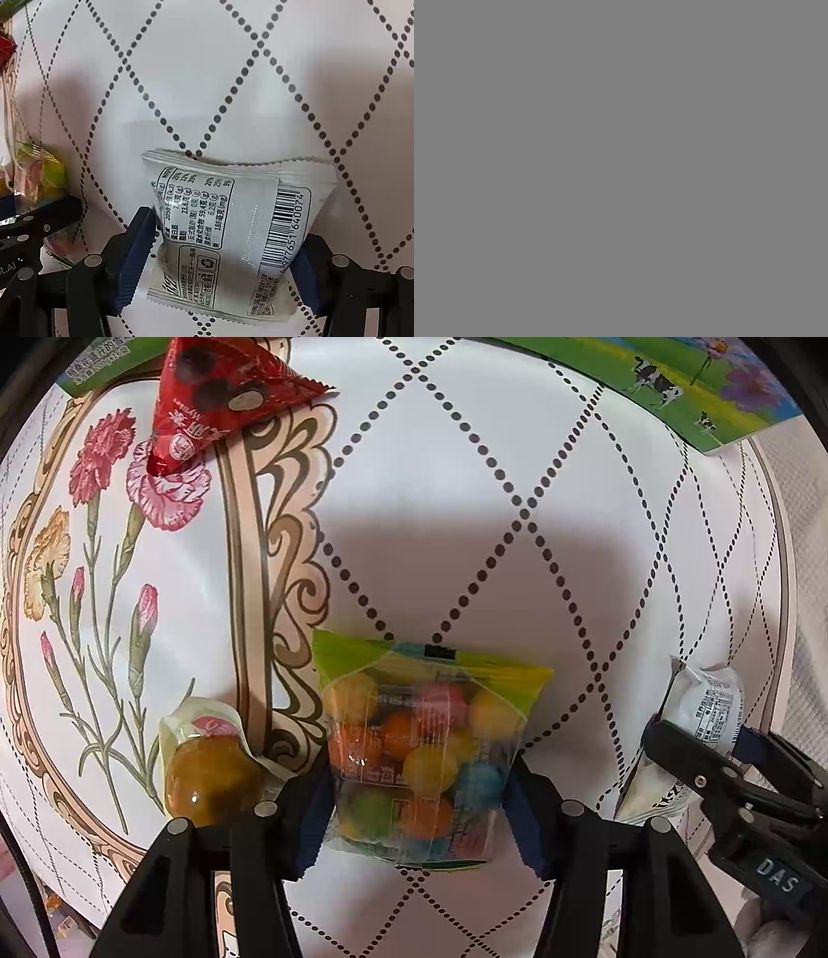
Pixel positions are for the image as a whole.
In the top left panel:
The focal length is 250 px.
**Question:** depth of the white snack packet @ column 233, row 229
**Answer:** 8.8 cm

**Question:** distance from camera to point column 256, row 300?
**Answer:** 9.8 cm

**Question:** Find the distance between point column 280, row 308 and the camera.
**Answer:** 10.0 cm

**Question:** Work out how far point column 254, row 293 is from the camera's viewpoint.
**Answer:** 9.7 cm

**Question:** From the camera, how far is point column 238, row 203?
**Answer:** 8.7 cm

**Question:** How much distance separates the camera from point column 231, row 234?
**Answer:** 8.9 cm

